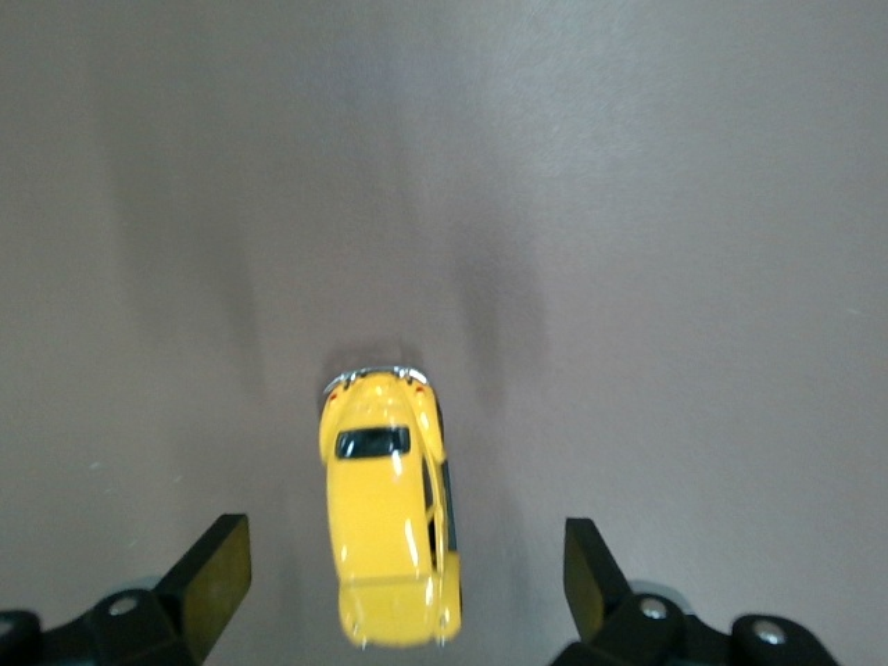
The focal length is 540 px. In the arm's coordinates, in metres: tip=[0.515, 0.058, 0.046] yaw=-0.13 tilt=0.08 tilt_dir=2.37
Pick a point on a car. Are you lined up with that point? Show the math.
Car: pixel (380, 433)
Where the gripper would land: (418, 505)
Error right in the picture ≈ -0.013 m
Error up in the picture ≈ 0.024 m
Picture right, in the arm's axes = (cos(yaw), sin(yaw)) = (cos(-0.13), sin(-0.13)) = (0.992, -0.130)
Picture up, in the arm's axes = (-sin(yaw), cos(yaw)) = (0.130, 0.992)
Move = error right × picture right + error up × picture up = -0.013 × (0.992, -0.130) + 0.024 × (0.130, 0.992) = (-0.010, 0.025) m
New position = tip + move = (0.515, 0.058) + (-0.010, 0.025) = (0.505, 0.083) m
Length of the move = √((-0.010)² + 0.025²) = 0.027 m
Lined up (within 0.02 m)? 0.027 ≥ 0.02, so no
